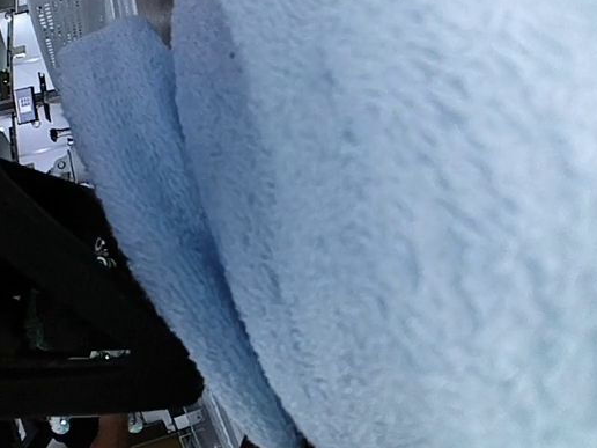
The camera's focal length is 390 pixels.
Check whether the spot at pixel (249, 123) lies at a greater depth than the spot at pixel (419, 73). yes
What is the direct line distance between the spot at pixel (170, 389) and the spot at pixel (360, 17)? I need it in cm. 7.6 cm
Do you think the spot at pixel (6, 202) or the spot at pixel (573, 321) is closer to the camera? the spot at pixel (573, 321)
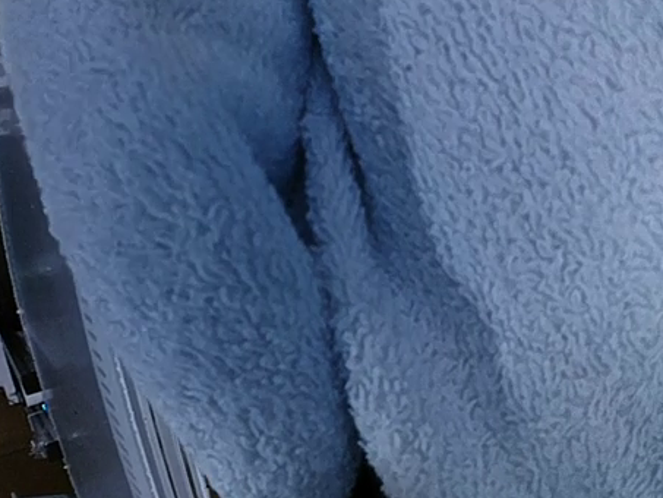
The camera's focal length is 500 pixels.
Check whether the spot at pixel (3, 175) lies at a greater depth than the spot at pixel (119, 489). yes
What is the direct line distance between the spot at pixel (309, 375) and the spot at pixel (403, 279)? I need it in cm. 2.0 cm
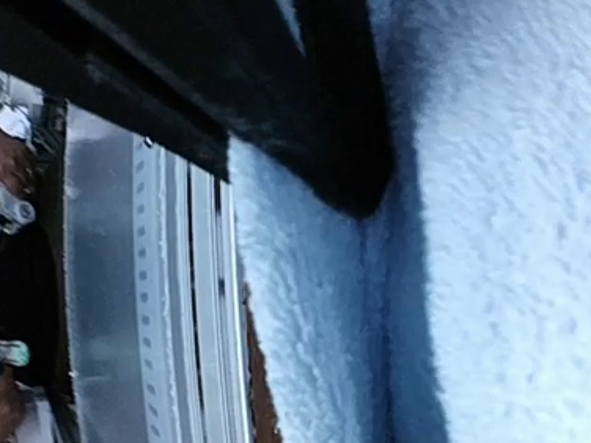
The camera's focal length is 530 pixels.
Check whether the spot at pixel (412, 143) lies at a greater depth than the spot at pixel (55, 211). no
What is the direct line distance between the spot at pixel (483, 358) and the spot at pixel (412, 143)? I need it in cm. 3.3 cm
